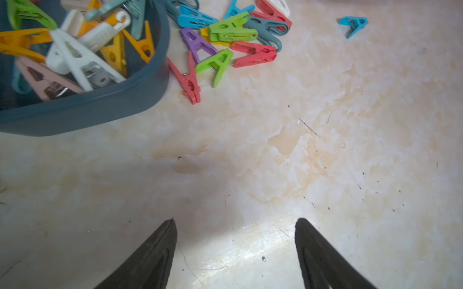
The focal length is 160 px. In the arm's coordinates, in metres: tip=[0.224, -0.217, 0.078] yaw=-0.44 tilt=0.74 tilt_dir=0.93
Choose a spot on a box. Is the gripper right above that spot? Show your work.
Box: pixel (100, 110)
Spot straight below the gripper: (219, 212)
Error right in the picture: about -0.095 m
Error up in the picture: about 0.075 m
Picture right, in the arm's axes = (cos(yaw), sin(yaw)) = (cos(-0.44), sin(-0.44)) = (0.905, -0.426)
Picture up, in the arm's axes = (-sin(yaw), cos(yaw)) = (0.426, 0.905)
Move = error right * picture right + error up * picture up = -0.095 * (0.905, -0.426) + 0.075 * (0.426, 0.905) = (-0.054, 0.108) m
Target = tip + move = (0.224, -0.217) + (-0.054, 0.108) = (0.170, -0.109) m
Distance to move = sqrt((-0.054)^2 + 0.108^2) = 0.121 m
Lined up (within 0.02 m)? 0.121 >= 0.02, so no
